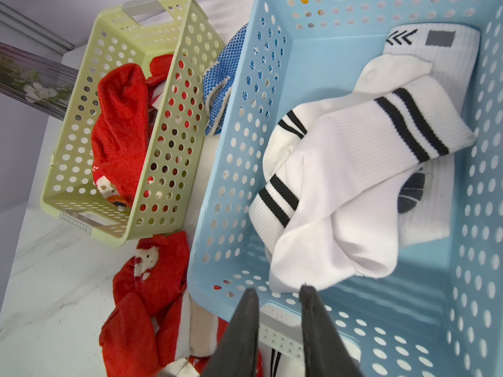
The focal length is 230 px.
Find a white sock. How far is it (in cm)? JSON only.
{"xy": [342, 160], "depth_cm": 18.2}
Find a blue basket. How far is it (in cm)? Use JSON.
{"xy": [430, 321], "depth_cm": 19.0}
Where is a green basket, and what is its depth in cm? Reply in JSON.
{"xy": [123, 43], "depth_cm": 38.8}
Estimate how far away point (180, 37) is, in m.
0.26
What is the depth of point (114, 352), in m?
0.27
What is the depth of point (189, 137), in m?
0.30
